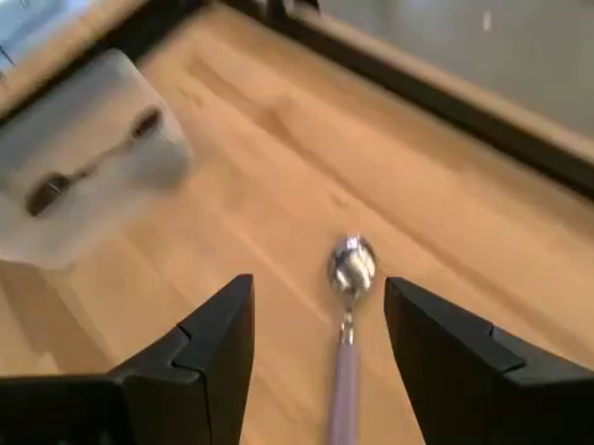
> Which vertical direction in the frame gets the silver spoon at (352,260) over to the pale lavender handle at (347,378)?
Down
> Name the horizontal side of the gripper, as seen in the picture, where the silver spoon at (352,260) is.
Right
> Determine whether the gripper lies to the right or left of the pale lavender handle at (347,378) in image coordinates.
Left
